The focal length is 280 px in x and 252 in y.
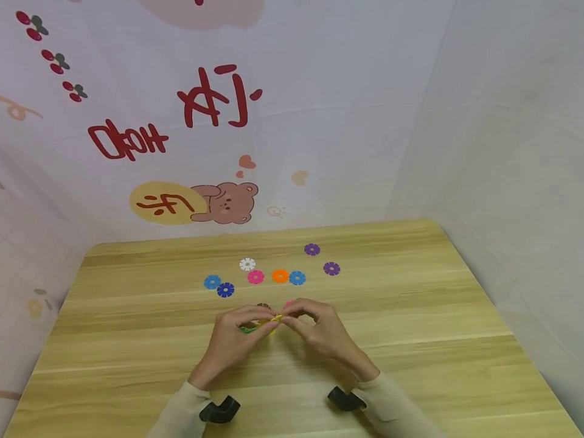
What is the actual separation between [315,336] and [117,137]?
53.4 cm

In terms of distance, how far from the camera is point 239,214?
0.749 m

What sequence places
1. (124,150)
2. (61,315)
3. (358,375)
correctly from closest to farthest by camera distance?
(358,375) < (124,150) < (61,315)

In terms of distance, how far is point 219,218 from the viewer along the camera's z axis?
73.2 centimetres

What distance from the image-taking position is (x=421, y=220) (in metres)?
0.843

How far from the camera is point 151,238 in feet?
2.473

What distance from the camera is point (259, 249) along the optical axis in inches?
30.57

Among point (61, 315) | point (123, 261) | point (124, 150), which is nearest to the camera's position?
point (124, 150)

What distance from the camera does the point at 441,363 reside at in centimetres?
59.7

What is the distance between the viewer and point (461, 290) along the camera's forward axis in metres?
0.718

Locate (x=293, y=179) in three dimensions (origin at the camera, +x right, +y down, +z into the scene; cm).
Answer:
(0.2, -10.7, 69.2)

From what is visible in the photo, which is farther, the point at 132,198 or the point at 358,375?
the point at 132,198

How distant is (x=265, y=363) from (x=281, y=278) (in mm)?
212

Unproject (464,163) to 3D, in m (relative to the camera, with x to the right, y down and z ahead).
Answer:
(0.383, -0.137, 0.667)

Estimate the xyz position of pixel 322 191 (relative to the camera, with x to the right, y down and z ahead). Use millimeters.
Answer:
(75, -79, 729)

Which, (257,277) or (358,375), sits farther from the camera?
(257,277)

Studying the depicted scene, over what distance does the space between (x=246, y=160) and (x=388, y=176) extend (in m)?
0.352

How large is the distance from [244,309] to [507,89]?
645mm

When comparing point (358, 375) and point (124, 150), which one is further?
point (124, 150)

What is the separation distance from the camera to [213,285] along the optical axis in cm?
69.4

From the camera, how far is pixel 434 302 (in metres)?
0.695

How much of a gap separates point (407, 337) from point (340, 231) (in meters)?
0.325

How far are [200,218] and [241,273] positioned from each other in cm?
19.1
